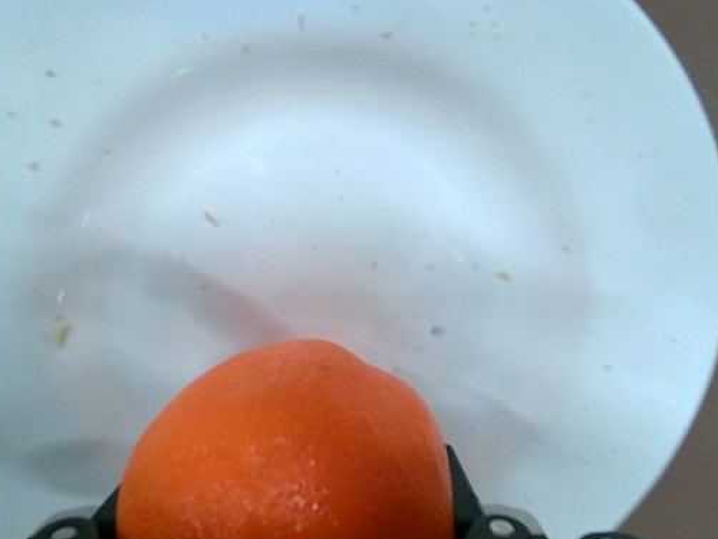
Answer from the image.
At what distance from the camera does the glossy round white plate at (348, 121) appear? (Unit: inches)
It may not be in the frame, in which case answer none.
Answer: About 5.8 inches.
